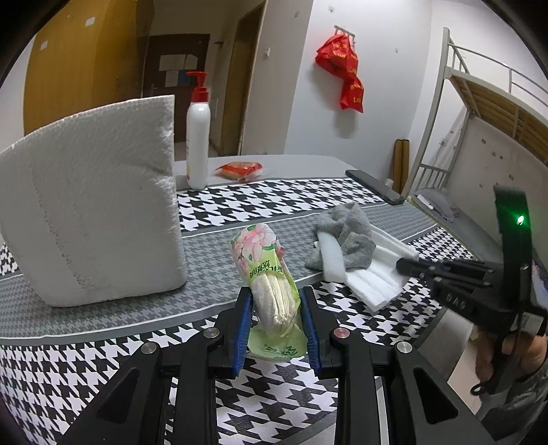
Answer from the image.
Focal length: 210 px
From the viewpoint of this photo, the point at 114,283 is 139 mm away.
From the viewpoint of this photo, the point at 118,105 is 73 mm away.
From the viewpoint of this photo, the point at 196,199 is 312 mm away.
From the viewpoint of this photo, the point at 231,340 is 76 mm away.
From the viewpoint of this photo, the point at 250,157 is 509 mm away.
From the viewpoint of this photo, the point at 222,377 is 66 mm away.
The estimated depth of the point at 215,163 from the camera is 446 mm.
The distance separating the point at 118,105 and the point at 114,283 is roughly 139 mm.
